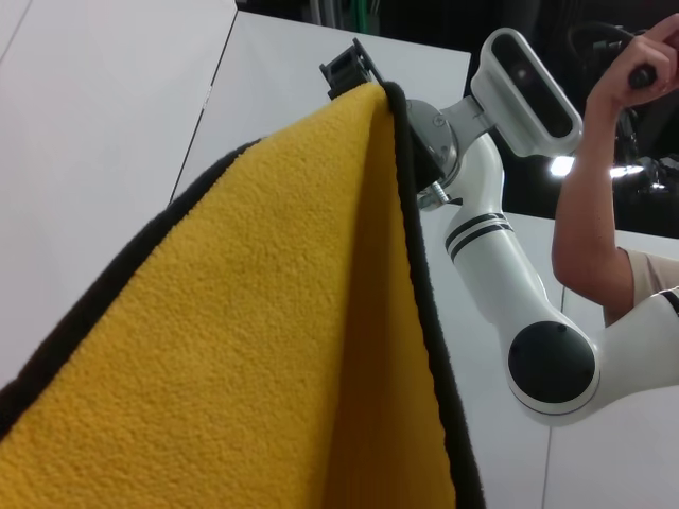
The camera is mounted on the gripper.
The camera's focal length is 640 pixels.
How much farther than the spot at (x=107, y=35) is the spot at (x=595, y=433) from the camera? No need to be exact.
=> 2 feet
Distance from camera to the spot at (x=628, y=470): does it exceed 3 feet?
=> yep
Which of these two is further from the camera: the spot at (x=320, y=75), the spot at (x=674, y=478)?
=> the spot at (x=674, y=478)
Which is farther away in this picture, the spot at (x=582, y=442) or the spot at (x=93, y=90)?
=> the spot at (x=582, y=442)
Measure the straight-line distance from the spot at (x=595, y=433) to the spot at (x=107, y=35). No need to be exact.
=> 4 feet
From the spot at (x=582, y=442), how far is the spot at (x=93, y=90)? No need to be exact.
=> 4 feet
